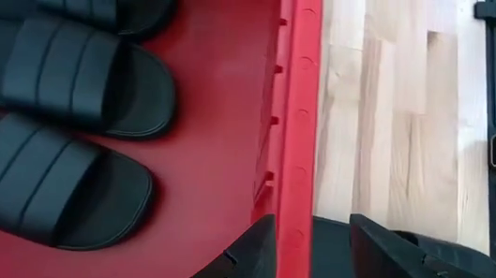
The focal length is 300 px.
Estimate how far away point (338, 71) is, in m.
0.403
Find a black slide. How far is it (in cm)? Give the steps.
Location: (67, 190)
Endpoints: (35, 241), (74, 138)
Span in the image = sqrt((74 - 35)^2 + (241 - 138)^2) = 110 px
Actual span: about 10.2 cm
Distance = focal length * actual span / span in the image = 300 * 10.2 / 110 = 27.8 cm
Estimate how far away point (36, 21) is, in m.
0.290
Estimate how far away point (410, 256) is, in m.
0.073
